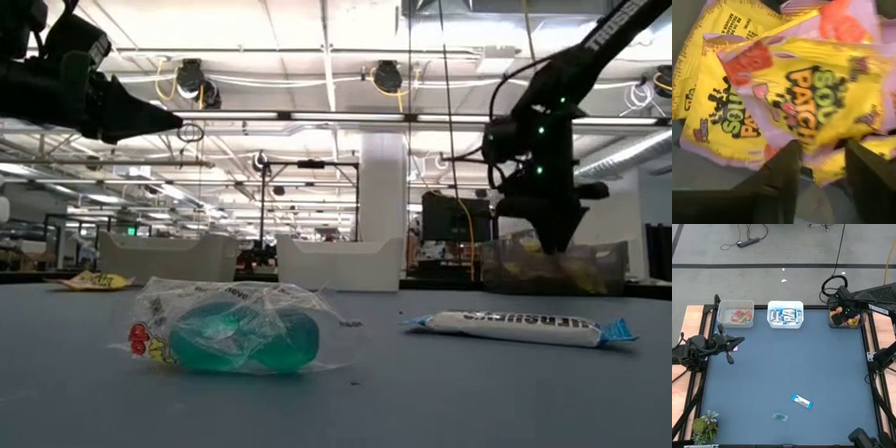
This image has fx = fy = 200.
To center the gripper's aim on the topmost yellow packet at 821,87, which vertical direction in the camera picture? Up
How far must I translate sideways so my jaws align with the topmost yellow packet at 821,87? 2 mm left
